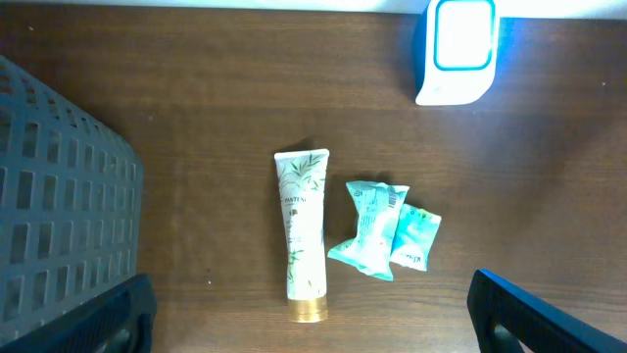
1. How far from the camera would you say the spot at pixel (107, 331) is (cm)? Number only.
7.4
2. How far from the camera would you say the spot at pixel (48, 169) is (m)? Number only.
0.248
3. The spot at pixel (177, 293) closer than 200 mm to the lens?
No.
